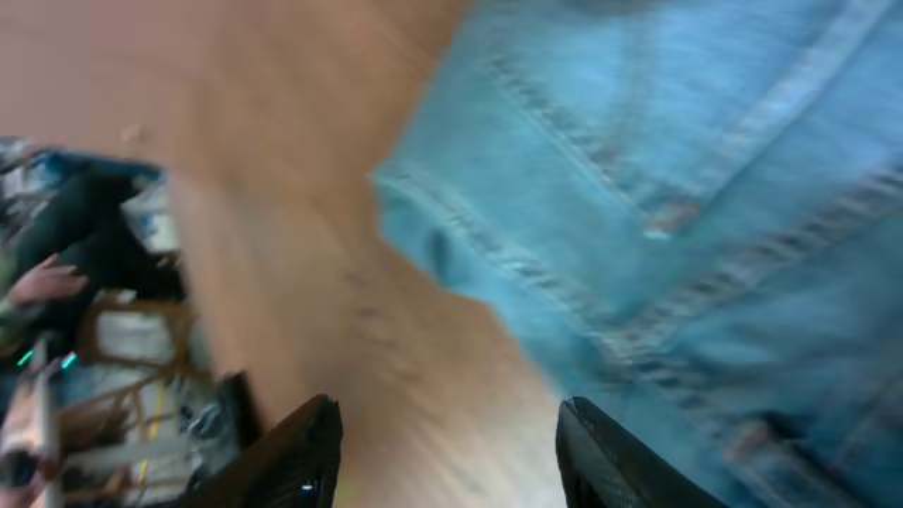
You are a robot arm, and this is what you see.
Quick one: fingertip distance to the denim @ (638, 178)? Roughly is fine.
=> Around 18 centimetres
